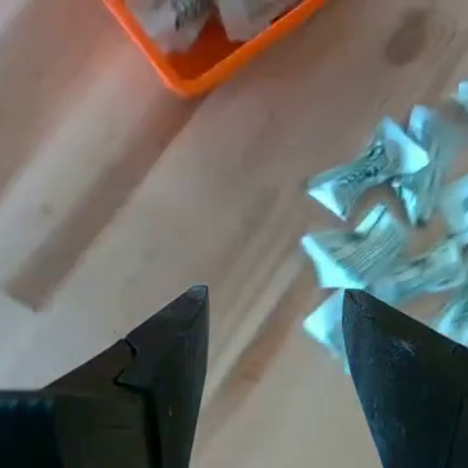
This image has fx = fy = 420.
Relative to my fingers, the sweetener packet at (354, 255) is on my right.
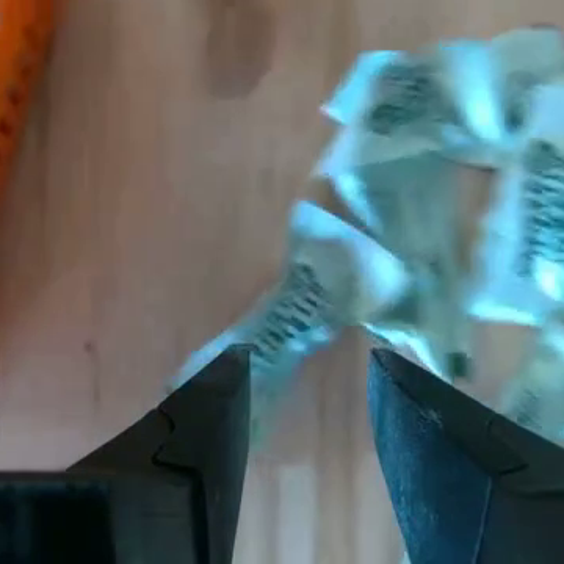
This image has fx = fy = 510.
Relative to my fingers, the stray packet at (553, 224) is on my right.
